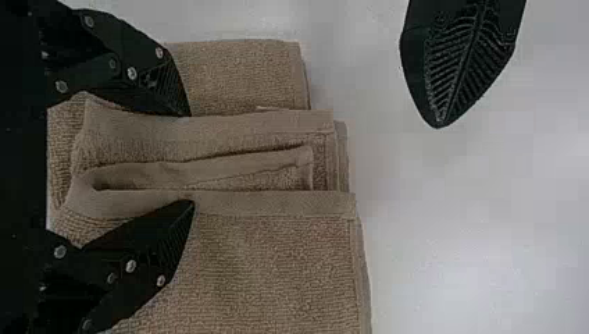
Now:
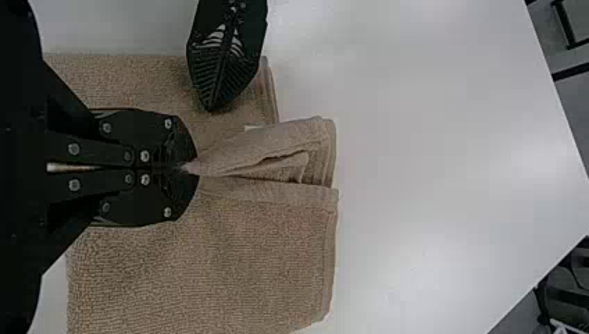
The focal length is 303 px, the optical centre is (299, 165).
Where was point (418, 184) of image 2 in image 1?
[496, 181]
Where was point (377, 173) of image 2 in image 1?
[443, 169]
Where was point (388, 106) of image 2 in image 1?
hidden
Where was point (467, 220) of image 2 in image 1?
[562, 224]
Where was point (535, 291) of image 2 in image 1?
out of view
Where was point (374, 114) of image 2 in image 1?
hidden
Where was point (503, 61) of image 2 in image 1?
out of view
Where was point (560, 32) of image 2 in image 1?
out of view
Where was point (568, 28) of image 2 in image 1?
out of view
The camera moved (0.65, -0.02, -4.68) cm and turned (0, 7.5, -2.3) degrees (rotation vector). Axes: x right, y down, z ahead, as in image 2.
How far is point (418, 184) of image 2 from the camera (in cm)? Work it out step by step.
Same point in image 1: (496, 181)
Lens distortion: small
Corrected for the turn = (496, 181) rotated by (0, -7.5, 2.3) degrees = (443, 186)
Disparity in x = 443 - 418 = 25 px
Pixels from centre = 443 - 299 = 144 px
Depth = (focal length × move right - pixels from centre × move ahead) / disparity = (303 × 0.65 - 144 × (-4.68)) / 25 = (196.95 - (-673.92)) / 25 = 870.87 / 25 = 34.8 cm
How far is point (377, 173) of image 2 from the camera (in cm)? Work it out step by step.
Same point in image 1: (443, 169)
Lens distortion: small
Corrected for the turn = (443, 169) rotated by (0, -7.5, 2.3) degrees = (397, 174)
Disparity in x = 397 - 377 = 20 px
Pixels from centre = 397 - 299 = 98 px
Depth = (focal length × move right - pixels from centre × move ahead) / disparity = (303 × 0.65 - 98 × (-4.68)) / 20 = (196.95 - (-458.64)) / 20 = 655.59 / 20 = 32.8 cm
